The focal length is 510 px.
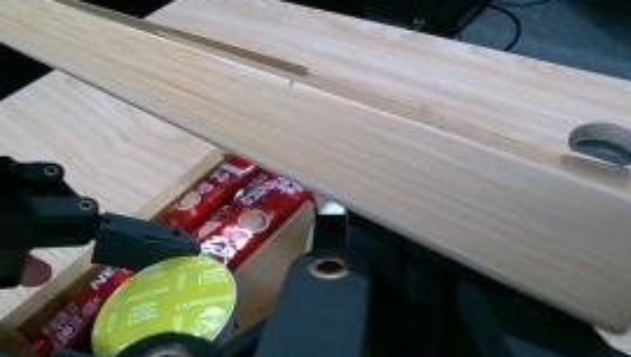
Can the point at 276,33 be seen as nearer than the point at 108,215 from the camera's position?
No

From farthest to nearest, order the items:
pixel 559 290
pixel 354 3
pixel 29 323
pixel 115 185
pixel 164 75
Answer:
1. pixel 354 3
2. pixel 115 185
3. pixel 29 323
4. pixel 164 75
5. pixel 559 290

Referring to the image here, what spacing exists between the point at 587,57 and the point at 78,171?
1502 mm

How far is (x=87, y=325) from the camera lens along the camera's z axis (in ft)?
0.80

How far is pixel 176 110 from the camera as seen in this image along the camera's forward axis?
85mm

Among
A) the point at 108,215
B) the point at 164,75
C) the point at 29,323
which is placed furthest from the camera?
the point at 29,323

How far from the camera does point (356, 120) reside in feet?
0.22

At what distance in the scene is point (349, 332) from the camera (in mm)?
60

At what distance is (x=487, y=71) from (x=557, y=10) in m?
1.50

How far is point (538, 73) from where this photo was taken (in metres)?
0.43

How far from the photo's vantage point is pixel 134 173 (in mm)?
428

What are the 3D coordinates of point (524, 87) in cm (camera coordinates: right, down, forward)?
(17.7, -7.7, 41.9)

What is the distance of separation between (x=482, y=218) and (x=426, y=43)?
462 mm

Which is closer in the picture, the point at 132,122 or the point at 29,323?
the point at 29,323

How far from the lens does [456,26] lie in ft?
5.59

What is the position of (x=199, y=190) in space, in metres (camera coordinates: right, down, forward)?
(-0.063, 0.006, 0.285)

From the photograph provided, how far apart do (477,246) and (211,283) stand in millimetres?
149

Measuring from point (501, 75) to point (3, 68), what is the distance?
0.84 m

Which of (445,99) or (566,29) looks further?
(566,29)

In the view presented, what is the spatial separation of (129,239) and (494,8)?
1.83 meters

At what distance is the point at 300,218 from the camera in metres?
0.27

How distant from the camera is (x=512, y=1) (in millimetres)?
1778

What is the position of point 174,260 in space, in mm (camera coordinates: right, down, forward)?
(-56, 33, 208)
